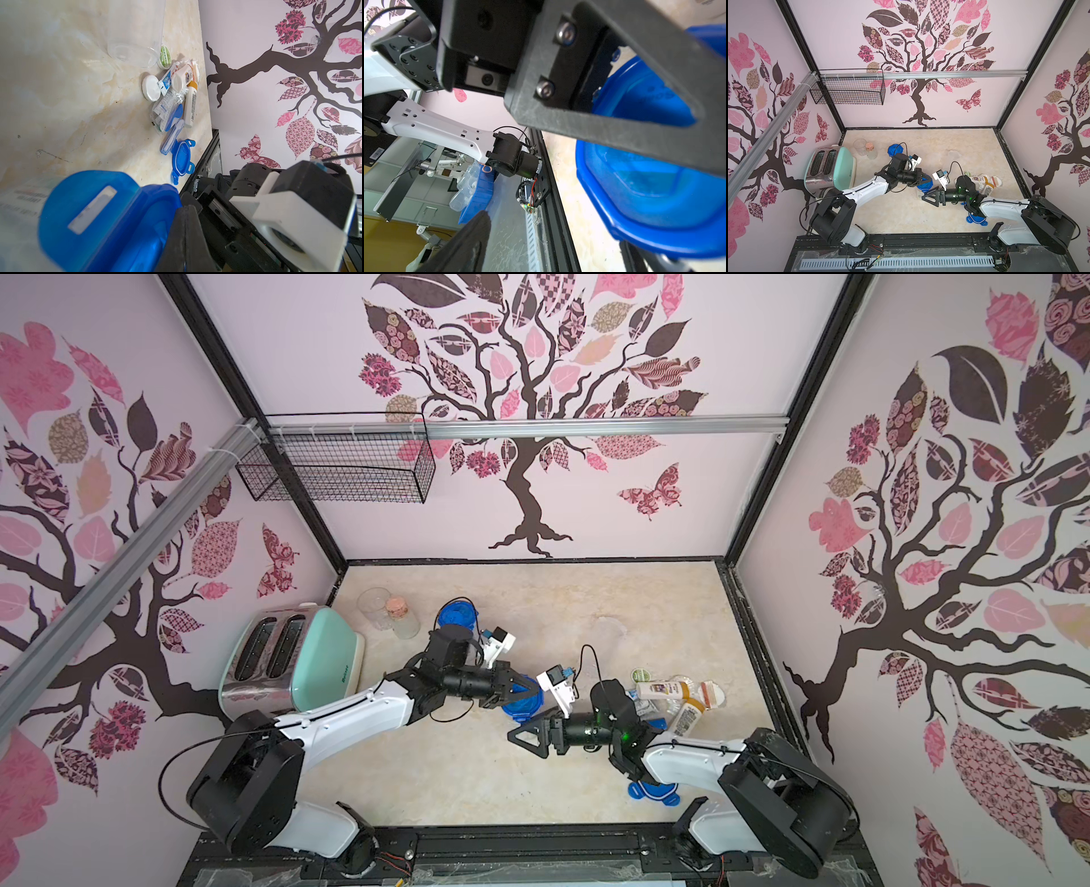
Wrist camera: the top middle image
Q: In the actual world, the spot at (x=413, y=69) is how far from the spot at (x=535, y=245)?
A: 35.2 cm
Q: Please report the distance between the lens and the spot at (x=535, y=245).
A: 33.6 cm
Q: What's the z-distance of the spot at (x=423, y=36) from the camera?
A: 14.2 cm
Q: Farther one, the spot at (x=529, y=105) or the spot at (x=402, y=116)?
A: the spot at (x=402, y=116)
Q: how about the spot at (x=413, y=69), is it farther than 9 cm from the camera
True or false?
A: true
